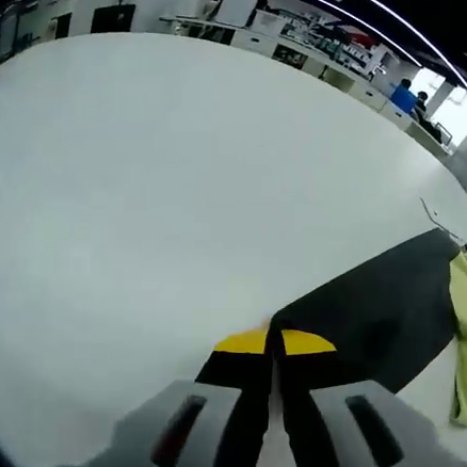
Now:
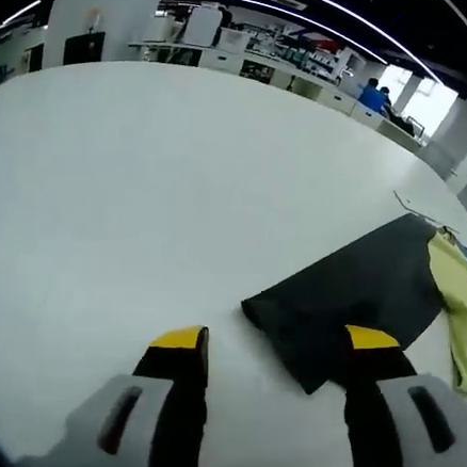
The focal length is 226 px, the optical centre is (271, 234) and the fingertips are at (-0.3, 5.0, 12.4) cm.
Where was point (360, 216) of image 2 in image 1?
[390, 226]
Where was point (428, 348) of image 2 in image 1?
[436, 375]
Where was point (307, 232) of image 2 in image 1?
[336, 239]
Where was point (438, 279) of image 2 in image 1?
[456, 303]
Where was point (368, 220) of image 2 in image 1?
[397, 230]
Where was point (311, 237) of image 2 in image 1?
[340, 244]
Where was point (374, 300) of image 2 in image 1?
[395, 321]
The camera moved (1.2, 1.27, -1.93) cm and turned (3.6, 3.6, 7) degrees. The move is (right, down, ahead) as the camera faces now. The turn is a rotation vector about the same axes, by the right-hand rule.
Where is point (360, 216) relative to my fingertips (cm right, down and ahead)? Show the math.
In image 1: (390, 226)
Lens distortion: too large to triangulate
Depth by eye ≈ 27.5 cm
Right of the camera ≈ 11.5 cm
Down from the camera ≈ -2.3 cm
Offset = (right, down, depth) − fingertips = (11.5, -2.3, 27.5) − (-0.3, 5.0, 12.4) = (11.8, -7.3, 15.1) cm
Between the fingers? no
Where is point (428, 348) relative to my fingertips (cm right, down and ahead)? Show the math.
In image 1: (436, 375)
Lens distortion: too large to triangulate
Depth by eye ≈ 17.0 cm
Right of the camera ≈ 16.3 cm
Down from the camera ≈ 11.8 cm
Offset = (right, down, depth) − fingertips = (16.3, 11.8, 17.0) − (-0.3, 5.0, 12.4) = (16.6, 6.8, 4.6) cm
Between the fingers? no
